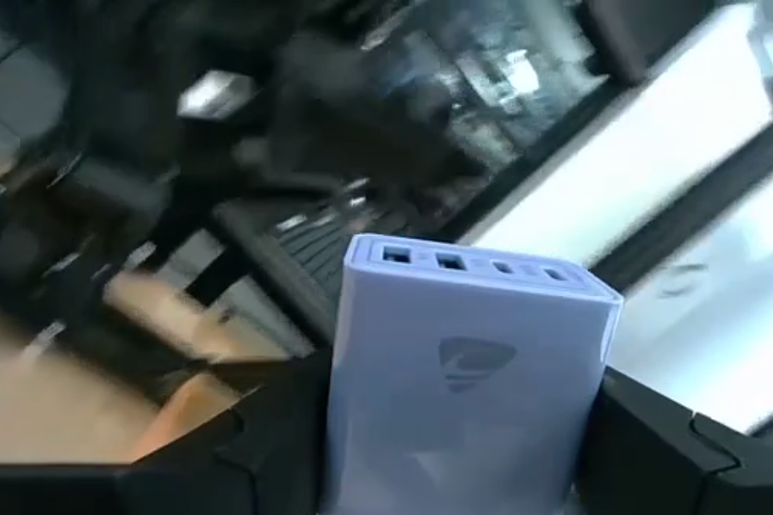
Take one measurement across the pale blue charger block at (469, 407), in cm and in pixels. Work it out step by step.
True span: about 4.4 cm
Opposite edges: (330, 390), (586, 422)
Span in the image = sqrt((586 - 330)^2 + (422 - 390)^2) = 258 px
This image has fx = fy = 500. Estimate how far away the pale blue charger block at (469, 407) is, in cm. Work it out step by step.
Distance = focal length * true span / span in the image = 500 * 4.4 / 258 = 8.5 cm
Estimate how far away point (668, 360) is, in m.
2.787
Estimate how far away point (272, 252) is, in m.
0.717
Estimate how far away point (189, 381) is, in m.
0.404
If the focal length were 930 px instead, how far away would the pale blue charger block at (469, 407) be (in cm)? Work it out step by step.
Distance = focal length * true span / span in the image = 930 * 4.4 / 258 = 15.9 cm
